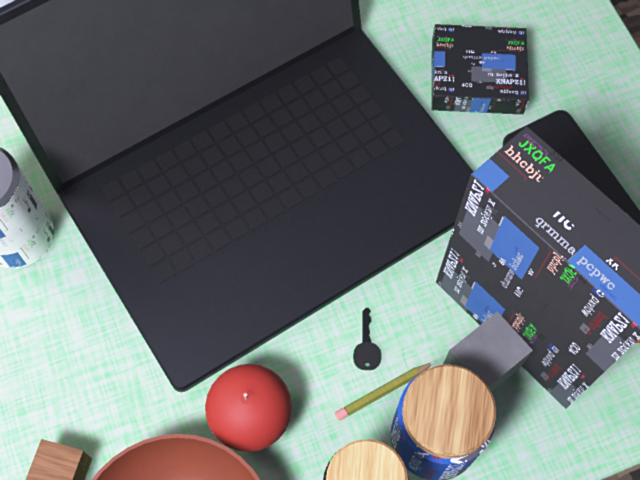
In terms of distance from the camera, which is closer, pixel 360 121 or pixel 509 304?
pixel 509 304

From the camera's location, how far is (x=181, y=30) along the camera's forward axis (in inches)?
33.14

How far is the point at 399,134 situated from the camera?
0.922 metres

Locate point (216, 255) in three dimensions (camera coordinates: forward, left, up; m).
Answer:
(0.874, 0.093, -0.014)

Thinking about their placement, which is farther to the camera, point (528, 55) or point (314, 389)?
point (528, 55)

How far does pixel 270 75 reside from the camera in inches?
37.19

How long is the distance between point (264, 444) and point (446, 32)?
17.09 inches

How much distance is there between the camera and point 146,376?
844 millimetres

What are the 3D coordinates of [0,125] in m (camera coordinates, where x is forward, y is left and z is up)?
(0.938, 0.306, 0.110)

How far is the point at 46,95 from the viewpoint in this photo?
0.810 m

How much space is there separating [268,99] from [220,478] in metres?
0.359

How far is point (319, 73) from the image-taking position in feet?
3.107

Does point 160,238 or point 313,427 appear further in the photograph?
point 160,238

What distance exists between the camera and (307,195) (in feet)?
2.942

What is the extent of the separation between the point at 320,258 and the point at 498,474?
240 millimetres

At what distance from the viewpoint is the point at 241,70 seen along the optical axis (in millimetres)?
917

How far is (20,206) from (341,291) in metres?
0.281
